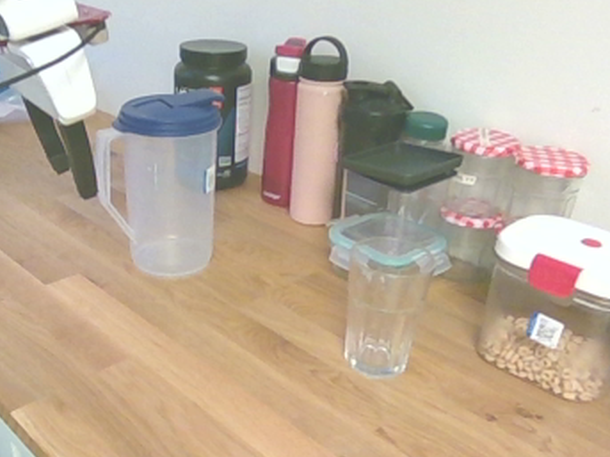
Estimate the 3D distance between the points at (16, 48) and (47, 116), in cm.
14.9
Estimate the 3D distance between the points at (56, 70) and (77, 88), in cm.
2.4
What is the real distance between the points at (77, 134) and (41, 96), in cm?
4.9
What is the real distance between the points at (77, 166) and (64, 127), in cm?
4.7
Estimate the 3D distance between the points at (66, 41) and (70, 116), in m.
0.063
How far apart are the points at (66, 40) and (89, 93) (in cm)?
4.8
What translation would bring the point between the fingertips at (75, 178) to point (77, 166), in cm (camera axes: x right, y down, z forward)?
1.4, -0.3, -6.3
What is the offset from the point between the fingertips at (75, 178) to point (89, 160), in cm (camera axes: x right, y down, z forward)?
2.6, -0.9, -5.8
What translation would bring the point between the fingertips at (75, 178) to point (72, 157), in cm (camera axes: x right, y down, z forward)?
1.0, -1.0, -7.2
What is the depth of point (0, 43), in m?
0.652
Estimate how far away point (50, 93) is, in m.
0.609
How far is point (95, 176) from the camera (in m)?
0.717
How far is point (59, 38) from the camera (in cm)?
60.4
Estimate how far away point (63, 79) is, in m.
0.609
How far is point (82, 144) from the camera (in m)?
0.688
